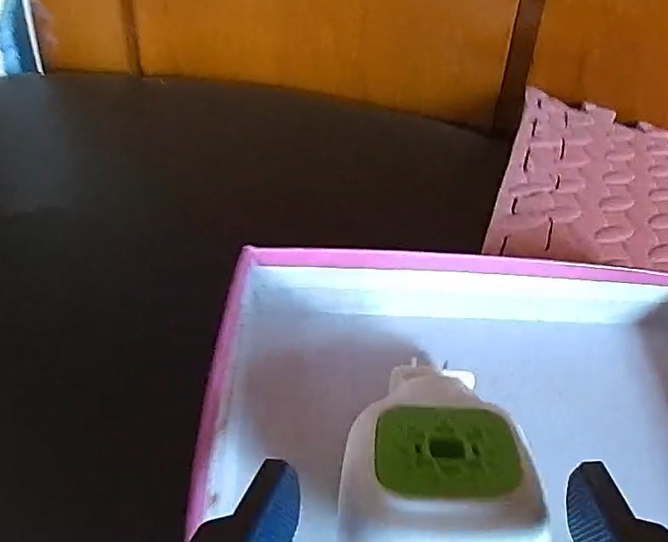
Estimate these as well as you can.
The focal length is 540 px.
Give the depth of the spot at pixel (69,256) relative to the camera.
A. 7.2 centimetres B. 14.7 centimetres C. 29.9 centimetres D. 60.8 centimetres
C.
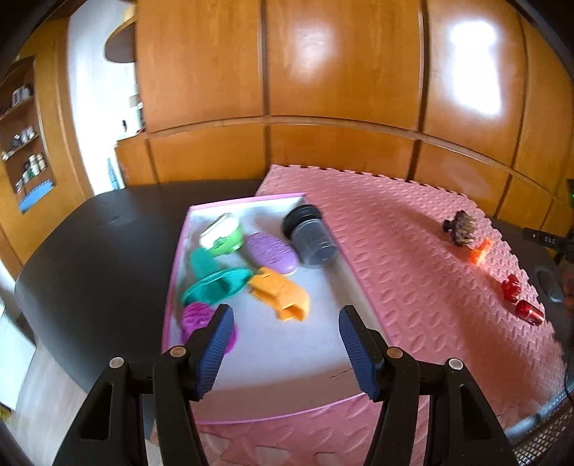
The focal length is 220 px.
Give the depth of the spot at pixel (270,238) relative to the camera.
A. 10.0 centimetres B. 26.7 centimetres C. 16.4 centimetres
B.
